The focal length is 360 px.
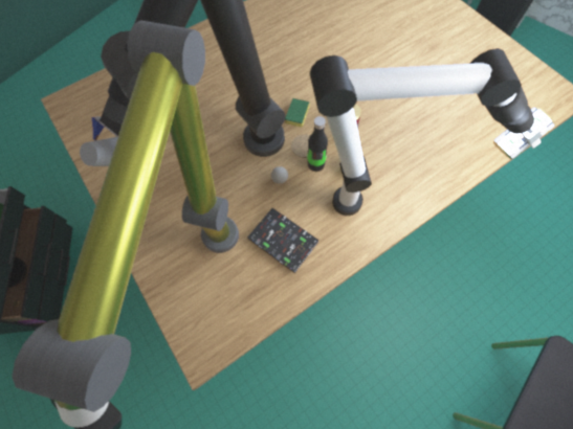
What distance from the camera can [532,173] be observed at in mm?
2076

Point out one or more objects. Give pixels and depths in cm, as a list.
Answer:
- coaster [301, 145]: 121.5 cm
- sponge [296, 112]: 124.3 cm
- book [283, 240]: 107.1 cm

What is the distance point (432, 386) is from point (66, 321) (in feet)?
5.57

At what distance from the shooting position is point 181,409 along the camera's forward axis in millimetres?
1670

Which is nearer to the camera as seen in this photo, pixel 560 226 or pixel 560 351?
pixel 560 351

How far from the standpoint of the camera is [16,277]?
170.9 centimetres

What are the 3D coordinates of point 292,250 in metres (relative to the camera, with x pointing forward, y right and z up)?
(1.058, 0.019, -0.107)

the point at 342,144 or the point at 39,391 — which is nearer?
the point at 39,391

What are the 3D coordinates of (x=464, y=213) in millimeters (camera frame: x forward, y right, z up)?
(1993, 1004, 4)

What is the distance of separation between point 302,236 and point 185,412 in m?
1.15

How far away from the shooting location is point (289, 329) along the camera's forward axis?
1789 millimetres

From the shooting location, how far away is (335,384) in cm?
168.6

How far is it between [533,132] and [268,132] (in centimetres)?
68.9

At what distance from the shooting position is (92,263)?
0.45 metres

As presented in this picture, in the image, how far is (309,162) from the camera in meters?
1.15

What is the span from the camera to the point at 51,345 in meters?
0.42

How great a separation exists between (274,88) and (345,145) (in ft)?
2.16
